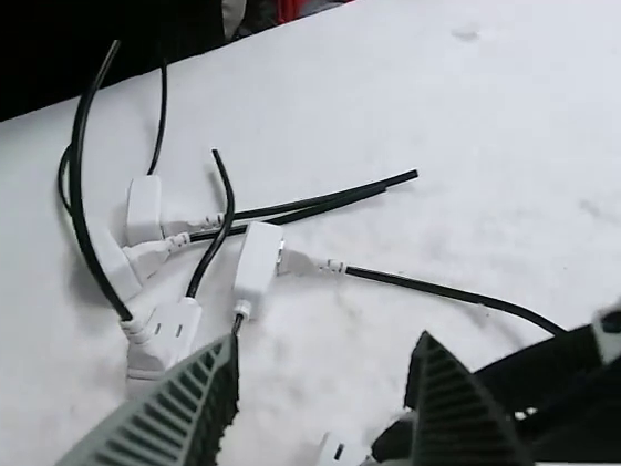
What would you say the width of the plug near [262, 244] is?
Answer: 21 millimetres.
